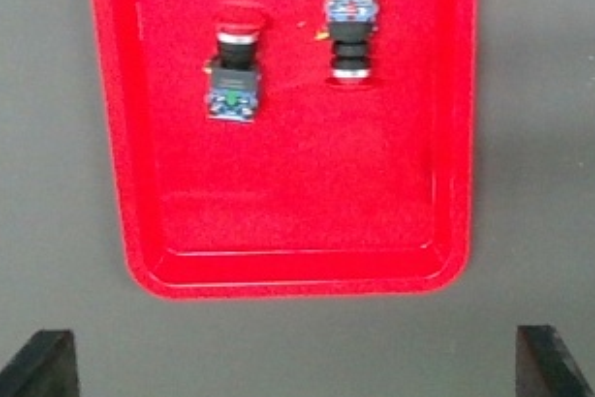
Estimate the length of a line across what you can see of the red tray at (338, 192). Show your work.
Real span ≈ 26.6 cm
Opposite edges: (103, 78), (473, 69)
Span in the image = √((473 - 103)² + (78 - 69)²) = 370 px
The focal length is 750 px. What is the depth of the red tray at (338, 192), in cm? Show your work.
Depth = focal length · real span / span in the image = 750 · 26.6 / 370 = 53.9 cm
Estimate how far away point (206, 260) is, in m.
0.601
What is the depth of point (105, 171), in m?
0.583
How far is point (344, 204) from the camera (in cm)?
59.2
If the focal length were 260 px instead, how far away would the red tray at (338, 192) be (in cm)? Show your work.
Depth = focal length · real span / span in the image = 260 · 26.6 / 370 = 18.7 cm
